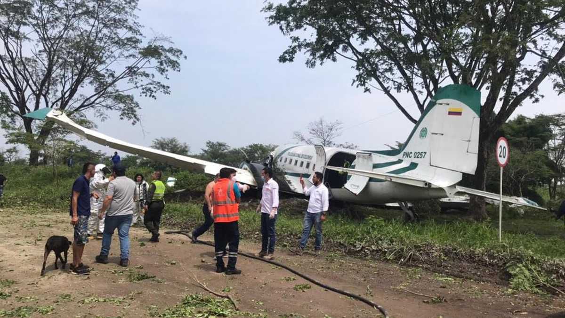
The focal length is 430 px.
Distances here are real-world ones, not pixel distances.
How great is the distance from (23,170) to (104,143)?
11.1 meters

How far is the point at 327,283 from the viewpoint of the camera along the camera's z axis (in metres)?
6.72

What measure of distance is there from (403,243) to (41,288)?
6.30 m

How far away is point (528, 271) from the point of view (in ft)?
23.2

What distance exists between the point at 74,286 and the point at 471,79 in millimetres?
14210

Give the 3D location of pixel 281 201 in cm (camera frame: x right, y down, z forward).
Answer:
(-3, 180, 1811)

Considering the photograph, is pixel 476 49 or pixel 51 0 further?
pixel 51 0

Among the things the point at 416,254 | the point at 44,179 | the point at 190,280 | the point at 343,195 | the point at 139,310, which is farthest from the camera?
the point at 44,179

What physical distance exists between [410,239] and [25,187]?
779 inches

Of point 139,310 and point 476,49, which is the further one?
point 476,49

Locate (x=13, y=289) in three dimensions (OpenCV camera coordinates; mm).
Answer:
(-3664, 1773, 5879)

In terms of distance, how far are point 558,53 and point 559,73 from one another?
101cm

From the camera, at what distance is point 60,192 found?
722 inches

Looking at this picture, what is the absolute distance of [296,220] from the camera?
1316 cm

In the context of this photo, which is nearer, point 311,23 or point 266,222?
point 266,222

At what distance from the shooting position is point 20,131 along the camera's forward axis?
2439 centimetres

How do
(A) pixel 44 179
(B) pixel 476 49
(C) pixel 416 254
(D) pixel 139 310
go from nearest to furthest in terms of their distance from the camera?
(D) pixel 139 310
(C) pixel 416 254
(B) pixel 476 49
(A) pixel 44 179

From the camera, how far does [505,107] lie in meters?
16.1

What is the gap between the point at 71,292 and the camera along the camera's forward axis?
580 cm

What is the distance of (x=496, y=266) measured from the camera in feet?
24.7

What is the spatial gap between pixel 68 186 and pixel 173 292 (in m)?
16.6

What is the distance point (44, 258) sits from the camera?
6.56 meters

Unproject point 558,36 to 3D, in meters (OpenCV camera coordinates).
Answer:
(8.97, -3.98, 14.02)
